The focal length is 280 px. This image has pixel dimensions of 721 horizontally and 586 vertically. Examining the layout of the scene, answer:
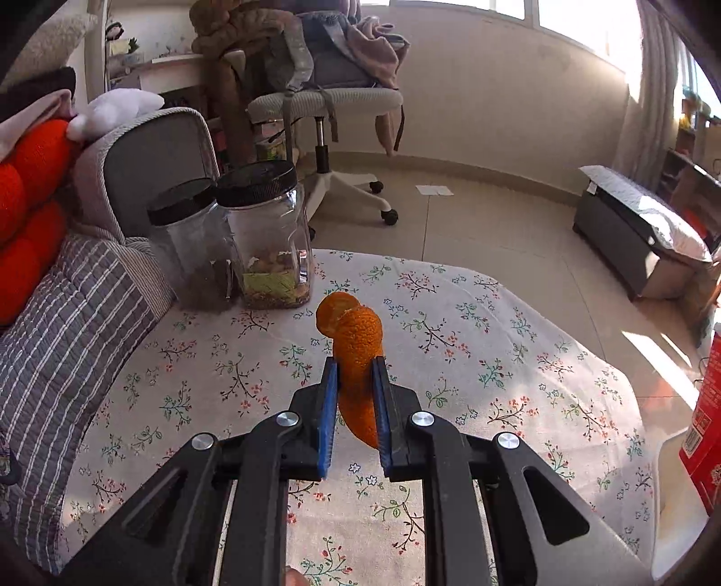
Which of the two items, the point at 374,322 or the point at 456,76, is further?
the point at 456,76

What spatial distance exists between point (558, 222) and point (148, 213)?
1528mm

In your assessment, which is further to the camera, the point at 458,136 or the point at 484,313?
the point at 458,136

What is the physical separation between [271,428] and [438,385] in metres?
0.214

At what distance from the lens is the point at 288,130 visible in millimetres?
623

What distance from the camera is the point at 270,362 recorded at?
276 millimetres

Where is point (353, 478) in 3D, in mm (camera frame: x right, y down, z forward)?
(-2, 146, 192)

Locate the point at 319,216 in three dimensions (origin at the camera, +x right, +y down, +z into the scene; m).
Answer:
(-0.142, -0.321, 1.047)

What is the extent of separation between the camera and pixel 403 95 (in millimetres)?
1214

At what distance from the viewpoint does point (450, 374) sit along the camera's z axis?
0.852 feet

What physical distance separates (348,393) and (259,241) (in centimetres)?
22.2

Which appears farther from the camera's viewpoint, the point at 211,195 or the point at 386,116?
the point at 386,116

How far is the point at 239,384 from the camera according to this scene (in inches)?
10.08

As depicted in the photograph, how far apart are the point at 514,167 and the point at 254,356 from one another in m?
1.678

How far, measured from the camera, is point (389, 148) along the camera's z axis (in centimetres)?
104.4

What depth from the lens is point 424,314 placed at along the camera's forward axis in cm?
32.0

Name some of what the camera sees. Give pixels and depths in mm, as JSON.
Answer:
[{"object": "table", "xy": [496, 361], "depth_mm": 268}, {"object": "orange peel", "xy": [358, 361], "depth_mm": 112}]

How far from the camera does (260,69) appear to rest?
27.72 inches
